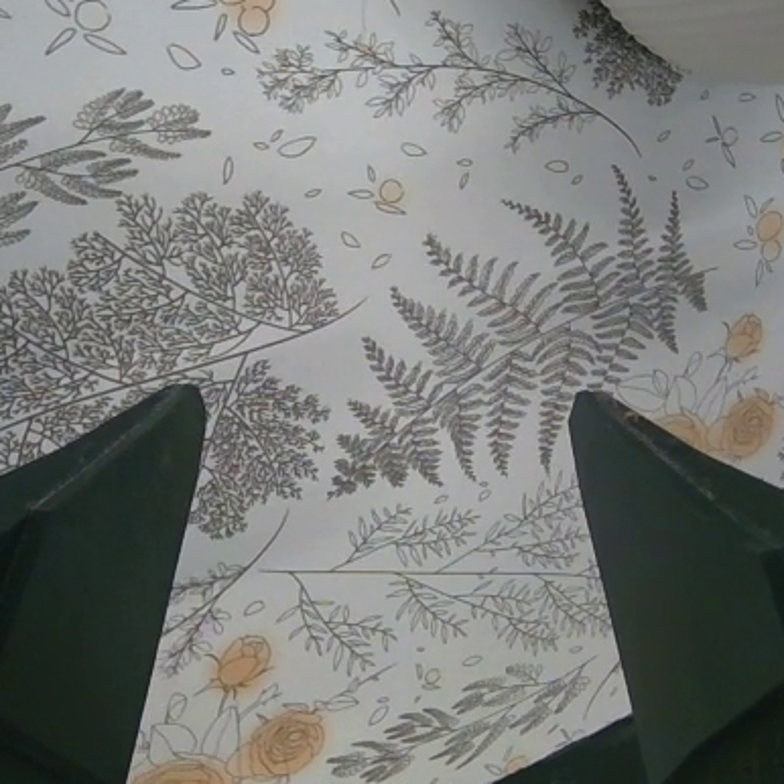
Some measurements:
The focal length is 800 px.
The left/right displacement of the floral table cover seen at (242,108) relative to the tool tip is 41mm to the left.
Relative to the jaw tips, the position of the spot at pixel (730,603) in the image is lower.
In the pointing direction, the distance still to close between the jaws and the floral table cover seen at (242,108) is 101mm.
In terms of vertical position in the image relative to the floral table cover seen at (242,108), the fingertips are further down.
